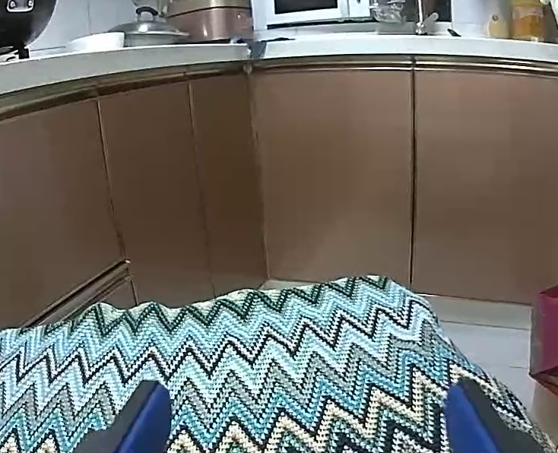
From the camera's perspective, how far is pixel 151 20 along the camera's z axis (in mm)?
1406

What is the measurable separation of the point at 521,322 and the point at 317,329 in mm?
996

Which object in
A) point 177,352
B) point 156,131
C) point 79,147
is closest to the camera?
point 177,352

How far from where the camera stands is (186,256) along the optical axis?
1.052 metres

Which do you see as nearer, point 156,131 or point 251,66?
point 156,131

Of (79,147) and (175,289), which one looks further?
(175,289)

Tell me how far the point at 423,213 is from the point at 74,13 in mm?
1256

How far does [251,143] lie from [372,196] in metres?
0.371

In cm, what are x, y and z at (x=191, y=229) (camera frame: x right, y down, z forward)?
(-20.1, 0.7, 106.9)

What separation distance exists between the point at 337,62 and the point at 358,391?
97.4 centimetres

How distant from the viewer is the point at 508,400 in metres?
0.359

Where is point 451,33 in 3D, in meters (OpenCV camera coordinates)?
(0.601, -0.700, 1.481)

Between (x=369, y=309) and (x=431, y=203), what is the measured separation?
761mm

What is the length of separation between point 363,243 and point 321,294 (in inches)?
30.86

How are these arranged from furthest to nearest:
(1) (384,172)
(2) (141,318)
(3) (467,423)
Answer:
(1) (384,172)
(2) (141,318)
(3) (467,423)

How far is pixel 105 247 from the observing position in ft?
2.620

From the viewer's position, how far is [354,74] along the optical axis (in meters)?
1.167

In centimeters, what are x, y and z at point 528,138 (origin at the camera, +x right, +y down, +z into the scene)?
(62.4, -23.2, 104.5)

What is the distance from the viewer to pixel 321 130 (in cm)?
125.4

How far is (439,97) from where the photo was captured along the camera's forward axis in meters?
1.103

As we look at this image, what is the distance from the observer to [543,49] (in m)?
0.944

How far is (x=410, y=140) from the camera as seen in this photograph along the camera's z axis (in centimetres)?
117.0

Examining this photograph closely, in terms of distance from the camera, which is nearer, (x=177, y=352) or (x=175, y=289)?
(x=177, y=352)
